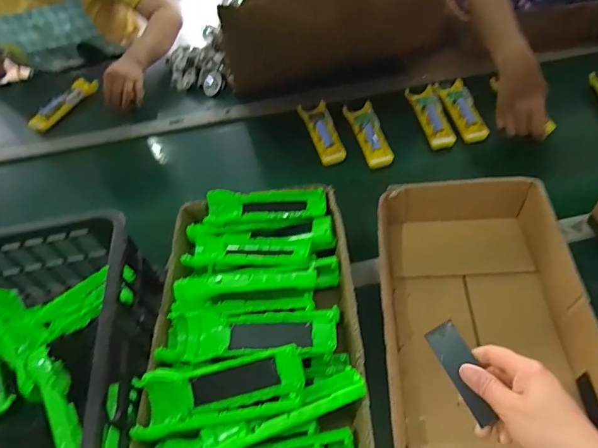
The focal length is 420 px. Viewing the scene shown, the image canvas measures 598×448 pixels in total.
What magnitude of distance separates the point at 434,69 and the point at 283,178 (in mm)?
416

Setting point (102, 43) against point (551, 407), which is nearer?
point (551, 407)

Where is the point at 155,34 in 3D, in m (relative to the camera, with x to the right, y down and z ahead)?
(-0.336, -0.448, 1.034)

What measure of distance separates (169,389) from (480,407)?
303mm

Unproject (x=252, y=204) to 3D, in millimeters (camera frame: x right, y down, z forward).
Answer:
(-65, -27, 611)

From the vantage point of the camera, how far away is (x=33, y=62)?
3.664ft

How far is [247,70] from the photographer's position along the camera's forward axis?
2.745 ft

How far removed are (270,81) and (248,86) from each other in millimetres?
47

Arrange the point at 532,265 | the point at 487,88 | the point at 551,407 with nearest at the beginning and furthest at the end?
the point at 551,407, the point at 532,265, the point at 487,88

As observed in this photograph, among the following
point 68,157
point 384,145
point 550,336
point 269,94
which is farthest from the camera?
point 68,157

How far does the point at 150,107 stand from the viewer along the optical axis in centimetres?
97.4

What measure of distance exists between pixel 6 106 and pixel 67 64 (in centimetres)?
18.1

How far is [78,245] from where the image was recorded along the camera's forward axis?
1.930 feet

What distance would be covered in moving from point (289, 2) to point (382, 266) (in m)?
0.501

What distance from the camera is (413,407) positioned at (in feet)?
1.550

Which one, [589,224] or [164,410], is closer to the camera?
[164,410]

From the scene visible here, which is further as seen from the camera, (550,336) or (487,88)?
(487,88)

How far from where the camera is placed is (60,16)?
1099 mm

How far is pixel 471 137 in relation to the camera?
0.756m

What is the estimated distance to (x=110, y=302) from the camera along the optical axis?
470 mm

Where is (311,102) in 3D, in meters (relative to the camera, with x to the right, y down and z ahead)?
(0.030, -0.268, 0.933)

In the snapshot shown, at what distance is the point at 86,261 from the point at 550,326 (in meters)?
0.619

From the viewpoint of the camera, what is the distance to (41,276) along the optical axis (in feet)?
2.051
